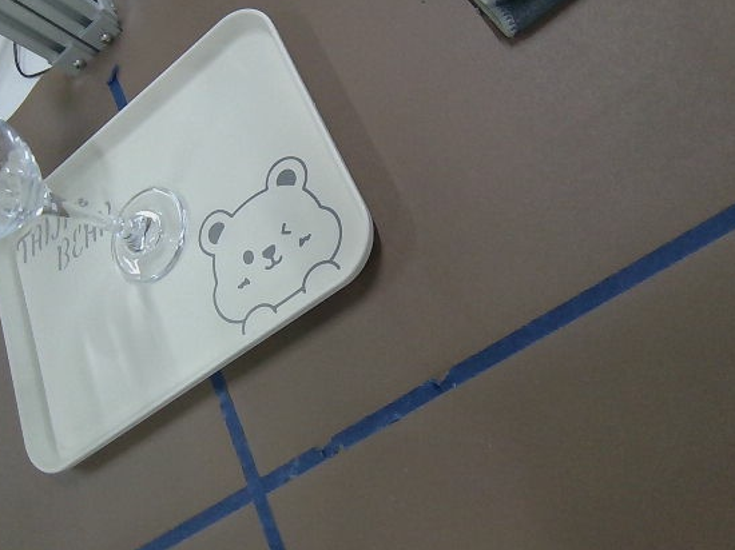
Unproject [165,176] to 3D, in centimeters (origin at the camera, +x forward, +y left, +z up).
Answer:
(44.5, 14.6, 7.1)

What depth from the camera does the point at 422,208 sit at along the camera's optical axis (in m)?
0.348

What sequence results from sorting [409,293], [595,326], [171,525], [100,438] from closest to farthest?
[595,326] < [409,293] < [171,525] < [100,438]

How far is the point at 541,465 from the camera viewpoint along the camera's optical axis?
0.293 meters

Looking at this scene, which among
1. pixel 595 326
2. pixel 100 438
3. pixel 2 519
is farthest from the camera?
pixel 2 519

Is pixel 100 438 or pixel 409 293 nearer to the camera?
pixel 409 293

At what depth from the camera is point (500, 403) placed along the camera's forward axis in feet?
1.009

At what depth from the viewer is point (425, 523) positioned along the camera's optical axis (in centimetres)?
31.4

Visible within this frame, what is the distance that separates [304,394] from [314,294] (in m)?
0.059

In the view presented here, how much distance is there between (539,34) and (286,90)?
0.164 meters

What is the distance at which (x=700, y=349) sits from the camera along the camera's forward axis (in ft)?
0.893

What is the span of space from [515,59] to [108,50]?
0.337 metres

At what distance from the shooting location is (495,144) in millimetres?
335

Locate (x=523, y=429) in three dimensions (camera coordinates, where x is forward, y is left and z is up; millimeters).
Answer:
(301, -76, -75)

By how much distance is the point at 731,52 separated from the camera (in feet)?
0.947

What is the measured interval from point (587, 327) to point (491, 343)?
0.156 ft

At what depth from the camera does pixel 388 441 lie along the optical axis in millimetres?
331

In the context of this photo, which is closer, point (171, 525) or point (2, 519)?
point (171, 525)

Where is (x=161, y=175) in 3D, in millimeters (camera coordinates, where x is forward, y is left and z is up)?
(446, 149, 72)

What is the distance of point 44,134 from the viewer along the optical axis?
52.1cm

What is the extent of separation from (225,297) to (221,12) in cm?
21.5

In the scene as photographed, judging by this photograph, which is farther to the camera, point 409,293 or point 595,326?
point 409,293

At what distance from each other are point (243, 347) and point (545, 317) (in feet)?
0.578
